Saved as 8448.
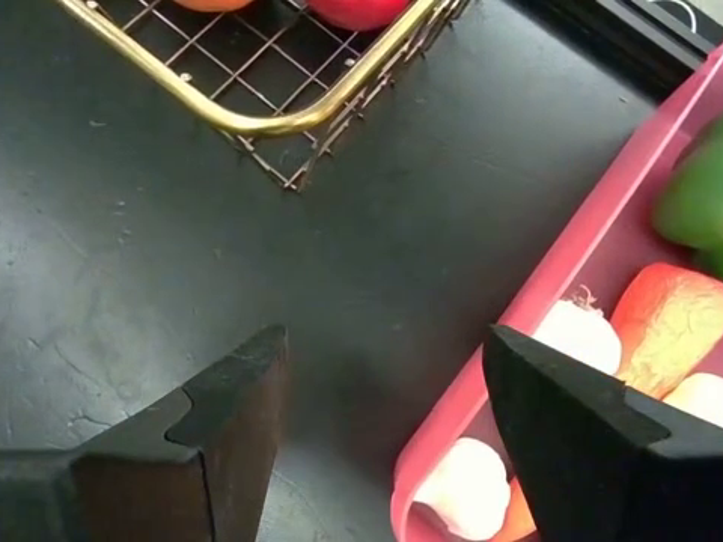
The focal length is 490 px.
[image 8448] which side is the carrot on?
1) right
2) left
1
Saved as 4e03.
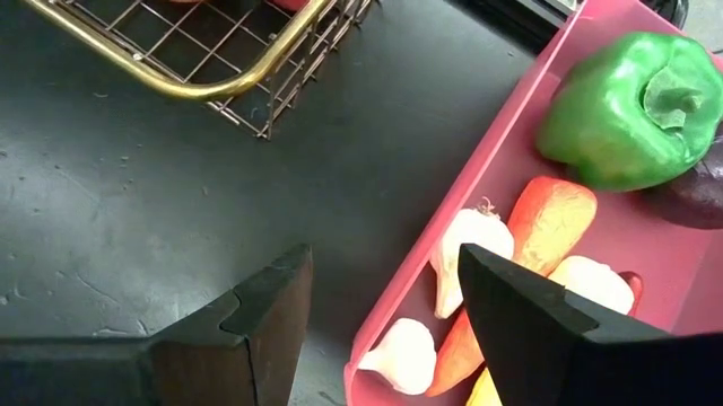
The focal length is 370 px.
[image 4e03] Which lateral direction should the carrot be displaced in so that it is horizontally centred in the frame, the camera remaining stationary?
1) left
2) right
1
